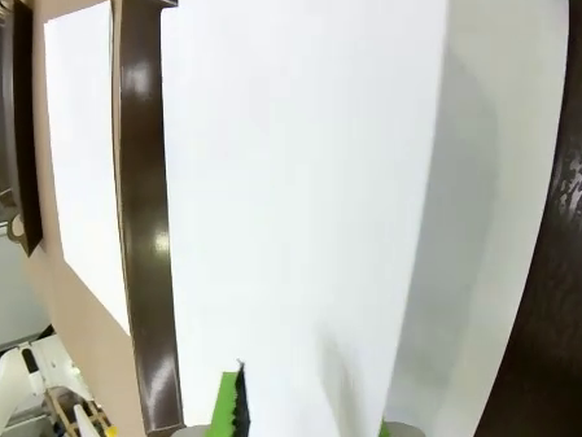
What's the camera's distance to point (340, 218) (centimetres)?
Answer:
About 16.9cm from the camera.
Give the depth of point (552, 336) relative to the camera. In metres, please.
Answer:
That's 0.118m.
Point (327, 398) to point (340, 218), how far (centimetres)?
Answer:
Around 8.1cm.
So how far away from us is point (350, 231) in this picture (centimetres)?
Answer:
16.7cm.
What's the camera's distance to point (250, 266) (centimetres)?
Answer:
Depth: 22.3cm.
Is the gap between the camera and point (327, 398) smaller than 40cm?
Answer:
yes
